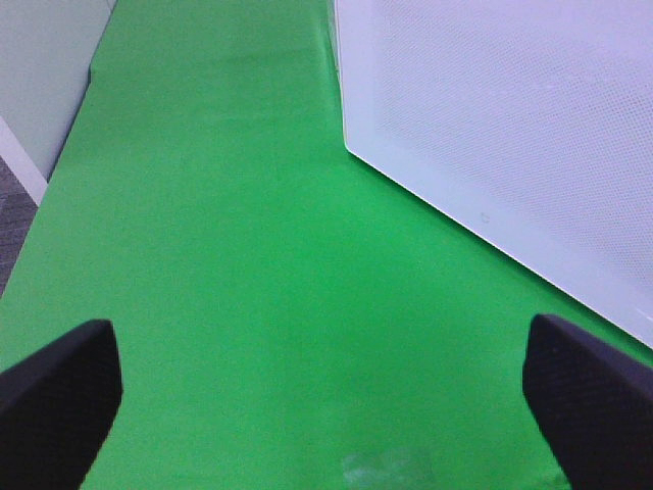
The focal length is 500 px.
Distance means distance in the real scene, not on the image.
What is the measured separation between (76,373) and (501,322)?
0.361 metres

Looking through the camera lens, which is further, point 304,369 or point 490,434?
point 304,369

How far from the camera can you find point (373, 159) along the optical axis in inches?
20.61

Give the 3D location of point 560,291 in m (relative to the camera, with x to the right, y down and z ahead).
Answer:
(0.194, 0.057, 0.418)

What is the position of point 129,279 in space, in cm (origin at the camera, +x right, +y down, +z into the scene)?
(-18.2, 5.2, 47.1)

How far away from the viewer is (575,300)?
16.16 inches

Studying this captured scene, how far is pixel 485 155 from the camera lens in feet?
1.304

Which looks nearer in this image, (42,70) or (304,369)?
(304,369)

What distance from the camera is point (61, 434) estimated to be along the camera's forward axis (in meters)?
0.096

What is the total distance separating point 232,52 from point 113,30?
23.5 centimetres

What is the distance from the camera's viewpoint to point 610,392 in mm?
90

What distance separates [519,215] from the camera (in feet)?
1.324

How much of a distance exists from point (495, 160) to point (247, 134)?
31.8cm

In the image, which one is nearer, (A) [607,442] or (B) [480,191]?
(A) [607,442]

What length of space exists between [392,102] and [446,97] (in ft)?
0.212

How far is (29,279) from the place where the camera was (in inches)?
19.02

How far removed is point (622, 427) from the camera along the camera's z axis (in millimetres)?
87
